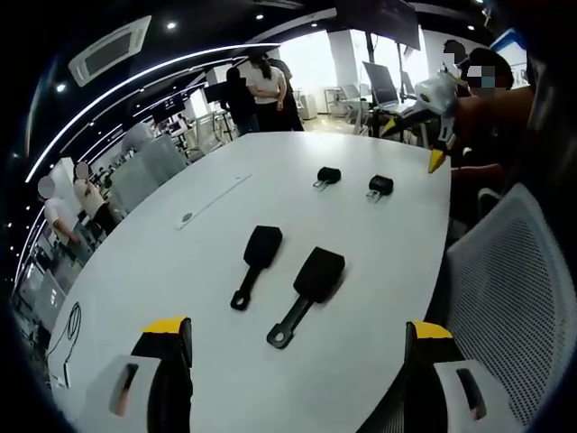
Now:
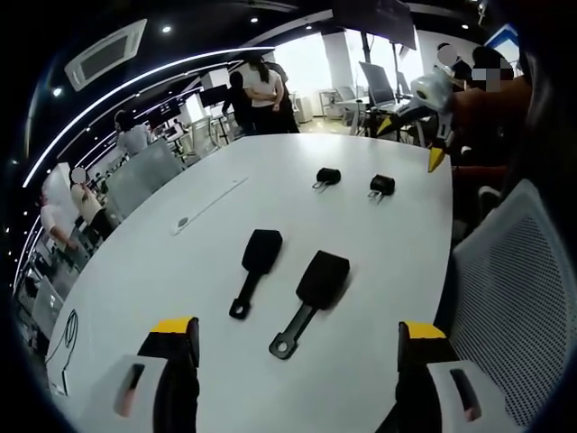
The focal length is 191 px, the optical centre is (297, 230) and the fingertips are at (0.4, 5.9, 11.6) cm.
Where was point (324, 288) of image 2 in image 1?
[319, 283]
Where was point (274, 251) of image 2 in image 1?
[274, 246]
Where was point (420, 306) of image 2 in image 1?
[413, 303]
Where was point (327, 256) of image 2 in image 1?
[324, 252]
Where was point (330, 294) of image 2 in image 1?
[326, 289]
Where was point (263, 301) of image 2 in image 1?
[263, 294]
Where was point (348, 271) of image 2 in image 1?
[343, 267]
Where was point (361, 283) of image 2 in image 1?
[356, 279]
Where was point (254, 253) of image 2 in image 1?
[255, 248]
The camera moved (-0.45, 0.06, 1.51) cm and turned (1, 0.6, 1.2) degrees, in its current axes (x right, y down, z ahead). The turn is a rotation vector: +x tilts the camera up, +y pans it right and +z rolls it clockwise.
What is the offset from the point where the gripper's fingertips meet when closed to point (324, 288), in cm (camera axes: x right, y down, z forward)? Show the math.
Same point in image 1: (319, 283)
Lens distortion: small
With the camera's turn undone = (319, 283) rotated by (-1, -0.6, -1.2) degrees = (318, 286)
Parallax in x = 318 − 324 = -6 px, too small to triangulate
Estimated depth ≈ 22.6 cm
Right of the camera ≈ 3.3 cm
Down from the camera ≈ 7.2 cm
From the fingertips = (right, down, depth) − fingertips = (3.3, 7.2, 22.6) − (0.4, 5.9, 11.6) = (2.9, 1.3, 11.0) cm
Would the fingertips close on that exact spot? no
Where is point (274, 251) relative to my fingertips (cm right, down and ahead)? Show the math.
Same point in image 1: (274, 246)
Lens distortion: small
With the camera's turn undone = (274, 246) rotated by (-1, -0.6, -1.2) degrees = (272, 250)
Parallax in x = 272 − 274 = -2 px, too small to triangulate
Estimated depth ≈ 30.8 cm
Right of the camera = (x − centre x) × depth / focal length = (274 − 297) × 30.8 / 191 = -3.7 cm
Down from the camera = (y − centre y) × depth / focal length = (251 − 230) × 30.8 / 191 = 3.4 cm
From the fingertips = (right, down, depth) − fingertips = (-3.7, 3.4, 30.8) − (0.4, 5.9, 11.6) = (-4.1, -2.5, 19.2) cm
Would the fingertips close on that exact spot? no
